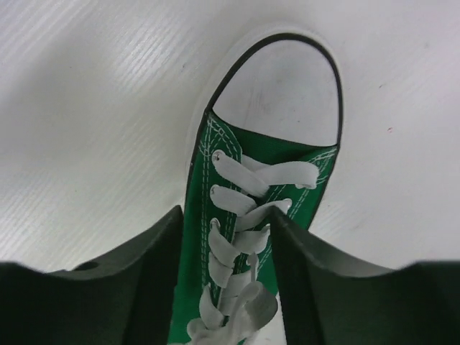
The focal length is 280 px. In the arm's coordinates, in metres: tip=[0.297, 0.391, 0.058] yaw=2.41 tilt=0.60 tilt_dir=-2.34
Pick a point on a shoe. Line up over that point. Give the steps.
Shoe: at (292, 144)
Where the gripper would land: (224, 212)
Gap right in the image ≈ 0.036 m
Gap up in the image ≈ 0.035 m
Image right, in the arm's axes = (cos(yaw), sin(yaw)) = (cos(2.41), sin(2.41)) = (-0.744, 0.668)
Image up, in the arm's axes = (-sin(yaw), cos(yaw)) = (-0.668, -0.744)
Move = gap right × image right + gap up × image up = 0.036 × (-0.744, 0.668) + 0.035 × (-0.668, -0.744) = (-0.050, -0.002) m
New position = tip + move = (0.297, 0.391) + (-0.050, -0.002) = (0.247, 0.389) m
Length of the move = √((-0.050)² + (-0.002)²) = 0.050 m
Lined up to begin with (within 0.02 m)? 0.050 ≥ 0.02, so no
